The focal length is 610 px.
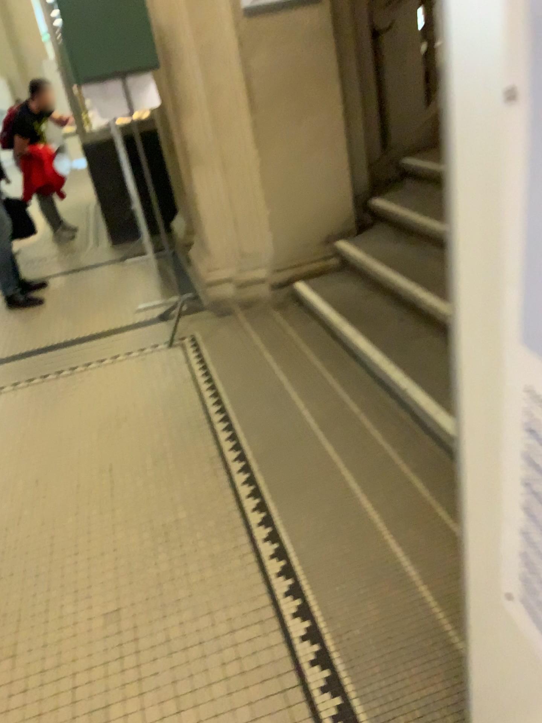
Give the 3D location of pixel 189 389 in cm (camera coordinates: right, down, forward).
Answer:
(-41, 15, 300)

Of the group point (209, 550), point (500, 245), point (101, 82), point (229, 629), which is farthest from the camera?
point (101, 82)

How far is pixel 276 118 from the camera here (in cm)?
335

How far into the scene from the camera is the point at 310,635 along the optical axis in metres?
1.64

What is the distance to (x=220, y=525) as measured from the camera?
2.09 m

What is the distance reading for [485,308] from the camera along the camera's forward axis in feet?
2.38

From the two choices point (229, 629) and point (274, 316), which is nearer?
point (229, 629)

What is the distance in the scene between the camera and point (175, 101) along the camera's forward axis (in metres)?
3.54

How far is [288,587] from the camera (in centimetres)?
179

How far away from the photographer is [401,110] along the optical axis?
12.9 ft

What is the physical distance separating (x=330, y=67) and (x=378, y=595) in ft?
9.08

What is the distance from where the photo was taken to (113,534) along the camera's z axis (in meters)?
2.14

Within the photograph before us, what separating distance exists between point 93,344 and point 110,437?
119 cm

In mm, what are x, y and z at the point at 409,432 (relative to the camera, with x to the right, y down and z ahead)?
(539, 285, 2381)

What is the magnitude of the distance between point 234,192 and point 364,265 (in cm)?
93

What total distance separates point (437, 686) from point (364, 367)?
153cm

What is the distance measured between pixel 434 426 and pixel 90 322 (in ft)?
8.88

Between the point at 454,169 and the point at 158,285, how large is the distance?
12.1 ft

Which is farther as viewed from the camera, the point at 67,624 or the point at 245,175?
the point at 245,175

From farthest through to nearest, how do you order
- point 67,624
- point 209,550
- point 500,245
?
point 209,550, point 67,624, point 500,245

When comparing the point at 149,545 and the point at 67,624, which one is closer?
the point at 67,624

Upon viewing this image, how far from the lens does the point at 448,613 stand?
161cm

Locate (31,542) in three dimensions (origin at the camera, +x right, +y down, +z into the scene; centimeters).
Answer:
(-87, 66, 219)
